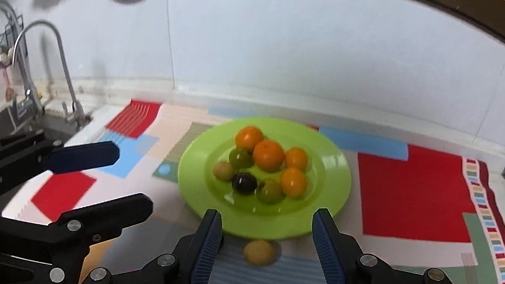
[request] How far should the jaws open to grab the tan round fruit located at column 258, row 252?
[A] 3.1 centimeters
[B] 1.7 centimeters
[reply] A
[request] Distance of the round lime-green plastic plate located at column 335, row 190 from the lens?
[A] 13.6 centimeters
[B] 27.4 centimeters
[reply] B
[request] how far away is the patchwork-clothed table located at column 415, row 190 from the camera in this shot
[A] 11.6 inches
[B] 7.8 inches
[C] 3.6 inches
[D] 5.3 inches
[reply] A
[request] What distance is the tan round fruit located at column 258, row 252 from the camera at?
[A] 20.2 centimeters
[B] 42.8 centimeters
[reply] A
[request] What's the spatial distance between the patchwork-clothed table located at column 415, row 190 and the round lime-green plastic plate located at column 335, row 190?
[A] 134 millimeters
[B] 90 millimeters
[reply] A
